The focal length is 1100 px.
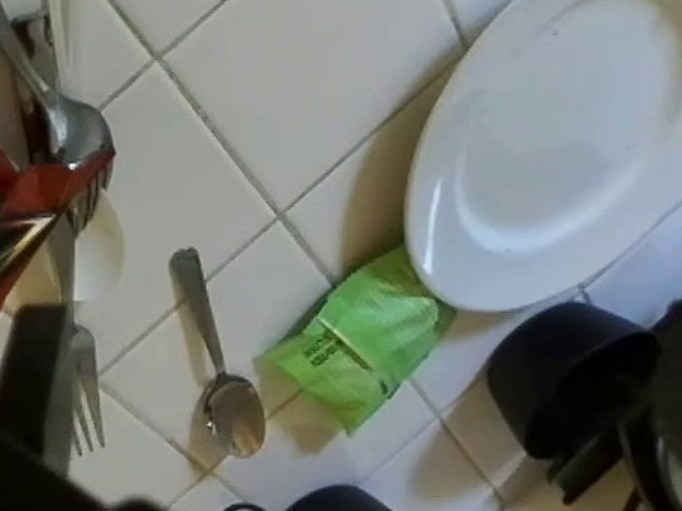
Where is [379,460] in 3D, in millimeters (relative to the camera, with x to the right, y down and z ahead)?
(21, 119, 655)

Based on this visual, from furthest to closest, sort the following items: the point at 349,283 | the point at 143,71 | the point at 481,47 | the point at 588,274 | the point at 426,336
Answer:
the point at 588,274 > the point at 426,336 > the point at 349,283 > the point at 481,47 > the point at 143,71

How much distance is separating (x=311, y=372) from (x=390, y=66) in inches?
6.15

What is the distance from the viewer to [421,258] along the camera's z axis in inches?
20.67

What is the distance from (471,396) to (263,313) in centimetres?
19.2

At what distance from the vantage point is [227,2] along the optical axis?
409mm

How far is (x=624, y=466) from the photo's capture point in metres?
0.759

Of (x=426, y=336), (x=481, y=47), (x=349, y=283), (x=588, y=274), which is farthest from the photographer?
(x=588, y=274)

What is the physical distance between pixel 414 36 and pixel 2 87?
189mm

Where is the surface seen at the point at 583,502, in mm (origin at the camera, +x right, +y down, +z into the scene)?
(156, 162, 766)

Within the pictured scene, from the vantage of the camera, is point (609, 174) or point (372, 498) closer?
point (609, 174)

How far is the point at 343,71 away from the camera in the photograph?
46.5 centimetres

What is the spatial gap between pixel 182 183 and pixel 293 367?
133 mm

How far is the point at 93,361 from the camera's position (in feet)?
1.538

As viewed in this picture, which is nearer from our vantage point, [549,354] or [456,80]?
[456,80]

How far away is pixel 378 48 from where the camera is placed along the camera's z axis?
1.539 feet

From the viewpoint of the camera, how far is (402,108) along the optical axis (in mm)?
499

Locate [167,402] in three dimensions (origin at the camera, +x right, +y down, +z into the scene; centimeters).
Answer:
(-8.3, 7.0, 51.9)

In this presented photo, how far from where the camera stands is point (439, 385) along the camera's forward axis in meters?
0.643

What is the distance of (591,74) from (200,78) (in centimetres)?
21.3

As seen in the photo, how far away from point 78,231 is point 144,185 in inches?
1.42

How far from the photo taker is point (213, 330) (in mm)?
500
